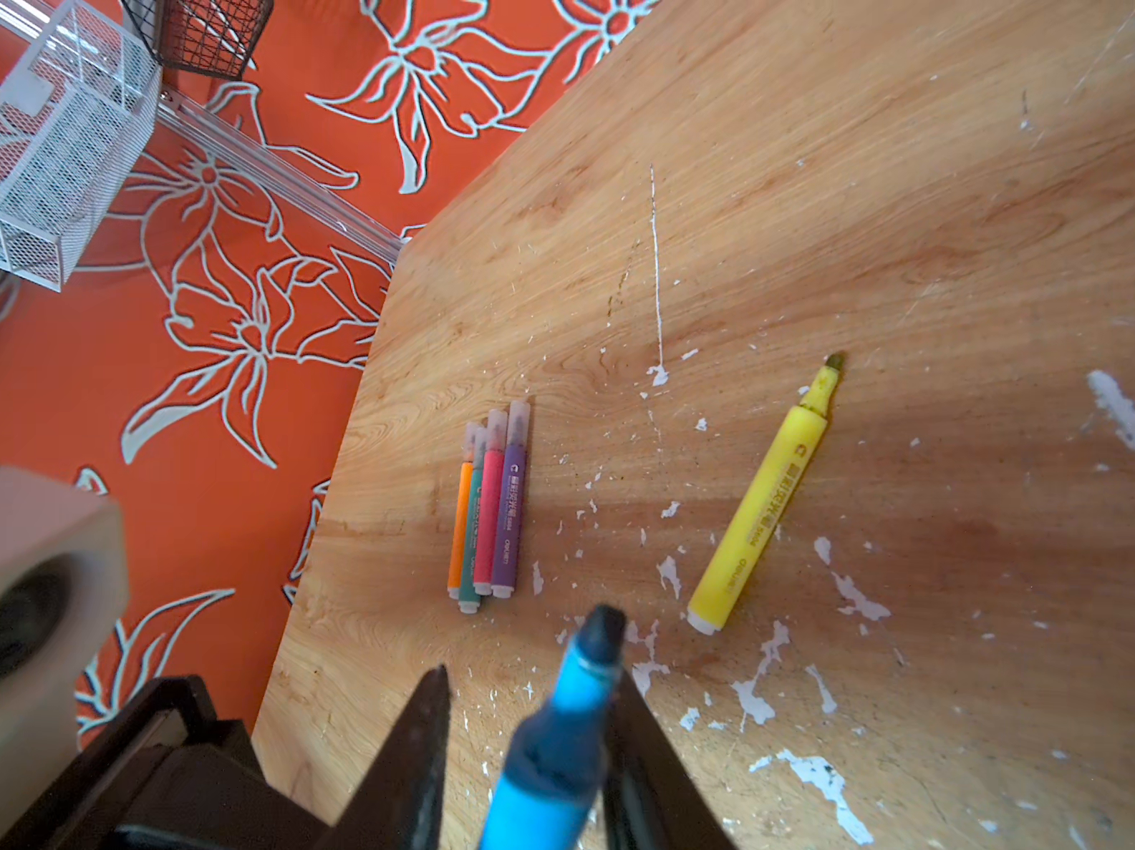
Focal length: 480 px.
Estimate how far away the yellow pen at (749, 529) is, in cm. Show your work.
Actual size ≈ 12.5 cm
Edge pixels: (698, 630), (841, 352)
Size in pixels = √((841 - 698)² + (630 - 352)²) = 313 px
Depth = focal length · actual size / size in pixels = 480 · 12.5 / 313 = 19.2 cm
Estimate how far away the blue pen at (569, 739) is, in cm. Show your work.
Actual size ≈ 1.3 cm
Edge pixels: (521, 724), (605, 751)
Size in pixels = √((605 - 521)² + (751 - 724)²) = 88 px
Depth = focal length · actual size / size in pixels = 480 · 1.3 / 88 = 7.1 cm
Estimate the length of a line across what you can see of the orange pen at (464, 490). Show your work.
Actual size ≈ 13.2 cm
Edge pixels: (450, 597), (474, 422)
Size in pixels = √((474 - 450)² + (597 - 422)²) = 177 px
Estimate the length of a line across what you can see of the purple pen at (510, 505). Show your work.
Actual size ≈ 13.5 cm
Edge pixels: (501, 597), (521, 400)
Size in pixels = √((521 - 501)² + (597 - 400)²) = 198 px
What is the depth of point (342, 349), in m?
0.793
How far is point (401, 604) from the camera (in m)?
0.425
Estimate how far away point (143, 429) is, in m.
0.611
